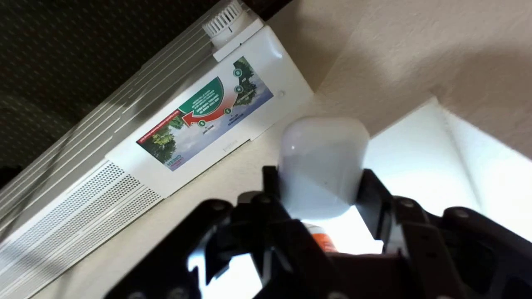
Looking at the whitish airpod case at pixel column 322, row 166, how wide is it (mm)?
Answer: Roughly 43 millimeters.
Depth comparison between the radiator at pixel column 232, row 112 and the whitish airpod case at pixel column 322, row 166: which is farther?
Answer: The radiator.
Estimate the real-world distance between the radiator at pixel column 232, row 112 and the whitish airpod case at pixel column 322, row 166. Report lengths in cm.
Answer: Roughly 32.9 centimeters.
